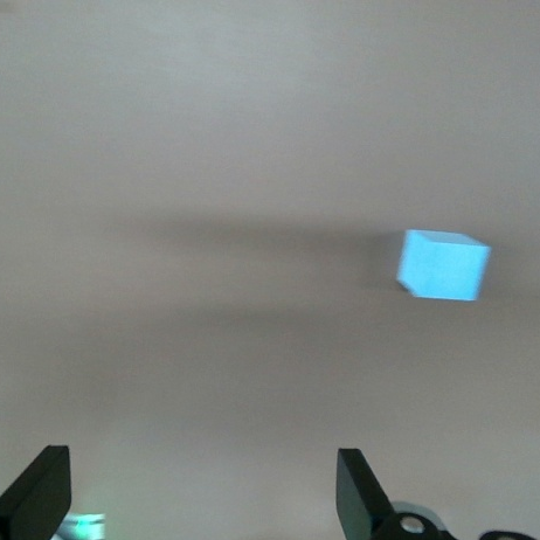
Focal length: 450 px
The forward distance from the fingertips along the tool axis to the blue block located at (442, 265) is 30.0 centimetres.
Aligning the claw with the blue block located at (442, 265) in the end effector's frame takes 22.1 centimetres to the right and 5.6 centimetres up.
